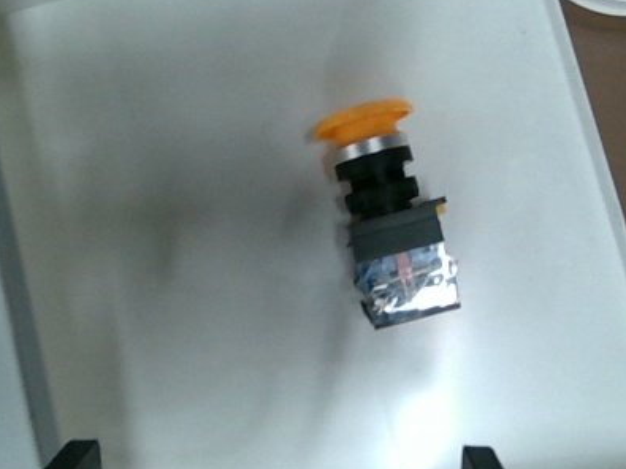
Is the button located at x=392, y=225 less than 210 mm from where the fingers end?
Yes

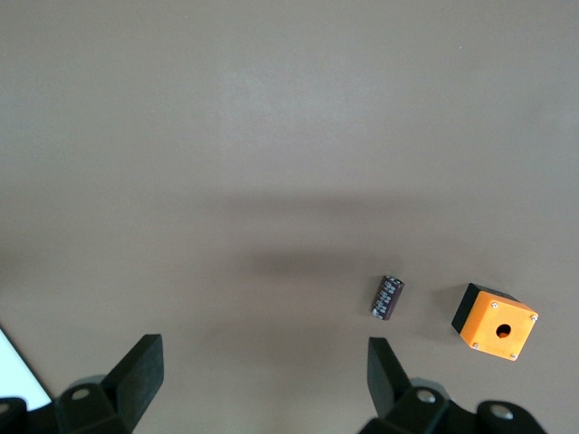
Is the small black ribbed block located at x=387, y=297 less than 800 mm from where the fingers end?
Yes

